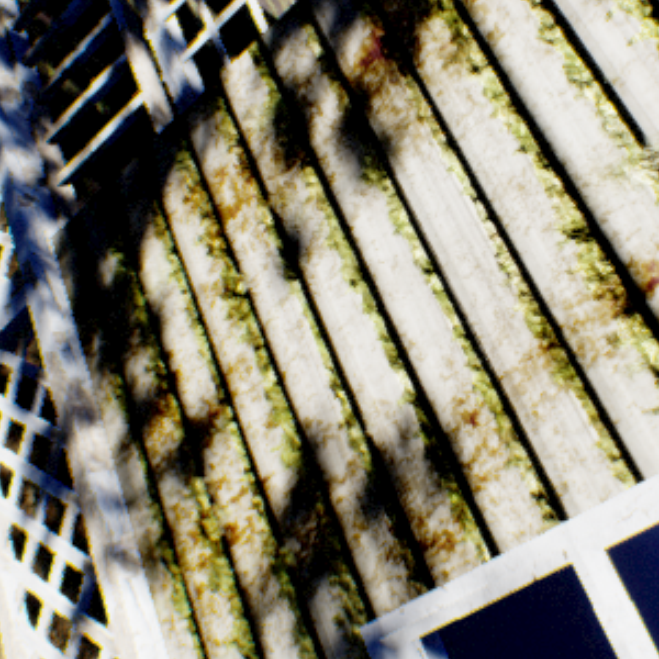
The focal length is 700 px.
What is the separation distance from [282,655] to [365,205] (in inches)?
60.9

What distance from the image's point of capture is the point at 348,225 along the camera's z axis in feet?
8.13

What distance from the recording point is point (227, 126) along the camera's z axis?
2.87 metres

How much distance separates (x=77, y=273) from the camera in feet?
11.3

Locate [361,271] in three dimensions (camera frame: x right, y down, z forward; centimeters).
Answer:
(12, -21, 244)

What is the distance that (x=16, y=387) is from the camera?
3867 mm

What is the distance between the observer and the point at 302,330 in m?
2.60

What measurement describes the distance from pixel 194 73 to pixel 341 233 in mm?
1241

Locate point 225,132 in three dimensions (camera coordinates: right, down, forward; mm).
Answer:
(-404, -800, 2875)

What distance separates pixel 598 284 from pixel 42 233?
2.65 m

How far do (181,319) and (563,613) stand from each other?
375cm

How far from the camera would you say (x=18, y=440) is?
4.26 metres

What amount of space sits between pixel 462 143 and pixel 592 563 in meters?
1.30

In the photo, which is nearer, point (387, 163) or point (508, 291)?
point (508, 291)

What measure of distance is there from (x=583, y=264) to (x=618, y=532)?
2.41 ft

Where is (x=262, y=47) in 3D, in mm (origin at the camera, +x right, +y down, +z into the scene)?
(-259, -1122, 2757)

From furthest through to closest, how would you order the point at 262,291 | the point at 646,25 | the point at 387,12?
the point at 262,291, the point at 387,12, the point at 646,25

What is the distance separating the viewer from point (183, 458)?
2.96 m

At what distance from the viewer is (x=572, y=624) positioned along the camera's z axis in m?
5.15

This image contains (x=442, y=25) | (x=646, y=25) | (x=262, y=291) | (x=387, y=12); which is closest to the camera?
(x=646, y=25)

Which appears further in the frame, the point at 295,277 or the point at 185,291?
the point at 185,291

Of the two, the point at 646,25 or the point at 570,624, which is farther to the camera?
the point at 570,624

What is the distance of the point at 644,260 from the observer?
1.82 m
